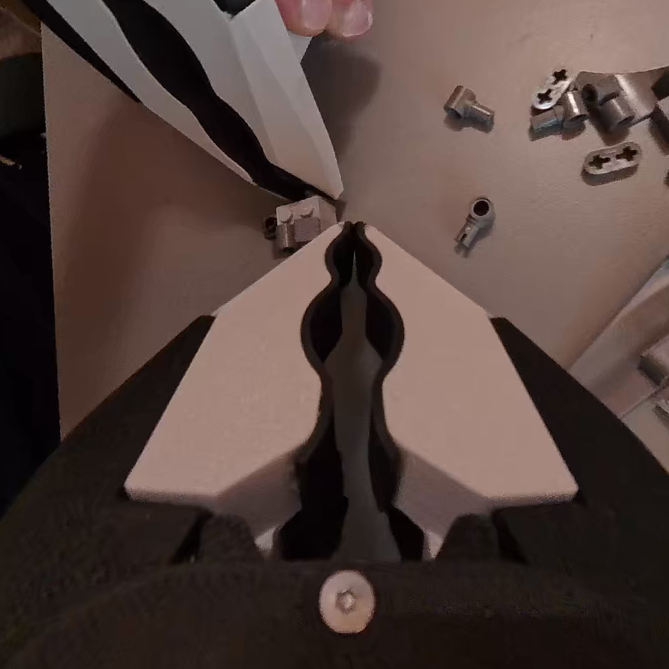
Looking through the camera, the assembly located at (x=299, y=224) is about 155 mm away.
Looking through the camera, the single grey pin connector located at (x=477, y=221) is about 139 mm away.
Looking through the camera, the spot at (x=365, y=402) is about 158 mm away.
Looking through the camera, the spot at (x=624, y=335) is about 128 mm away.
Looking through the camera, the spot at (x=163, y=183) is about 195 mm away.
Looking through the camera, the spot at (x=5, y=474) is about 265 mm away.
